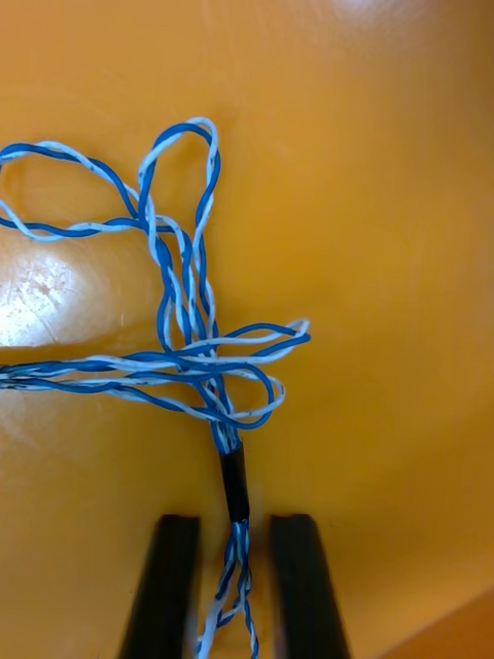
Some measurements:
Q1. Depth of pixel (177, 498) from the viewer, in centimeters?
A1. Roughly 9.8 cm from the viewpoint.

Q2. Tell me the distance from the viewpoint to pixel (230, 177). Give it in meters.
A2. Its depth is about 0.075 m.

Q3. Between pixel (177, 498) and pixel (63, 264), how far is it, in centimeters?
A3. Somewhere around 6.0 cm.

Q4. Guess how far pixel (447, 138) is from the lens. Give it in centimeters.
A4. Estimated at 7.4 cm.

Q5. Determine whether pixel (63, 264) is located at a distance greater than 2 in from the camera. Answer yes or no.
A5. yes

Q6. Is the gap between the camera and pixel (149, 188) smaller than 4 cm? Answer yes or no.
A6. no

